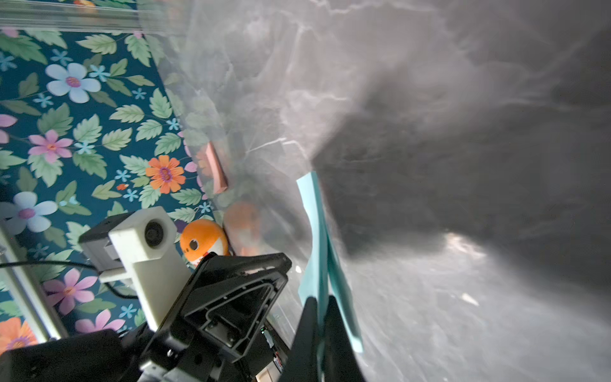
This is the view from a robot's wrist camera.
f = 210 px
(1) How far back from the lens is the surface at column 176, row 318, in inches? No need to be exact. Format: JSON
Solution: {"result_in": 6}
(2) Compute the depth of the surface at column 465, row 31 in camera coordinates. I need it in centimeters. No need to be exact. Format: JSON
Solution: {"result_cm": 7}
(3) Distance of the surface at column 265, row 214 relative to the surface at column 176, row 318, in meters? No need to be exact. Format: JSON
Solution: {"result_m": 0.13}
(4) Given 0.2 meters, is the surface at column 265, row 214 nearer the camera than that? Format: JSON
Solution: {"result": false}
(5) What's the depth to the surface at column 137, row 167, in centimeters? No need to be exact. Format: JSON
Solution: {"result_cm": 59}
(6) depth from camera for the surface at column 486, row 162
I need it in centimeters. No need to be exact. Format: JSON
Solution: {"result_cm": 7}
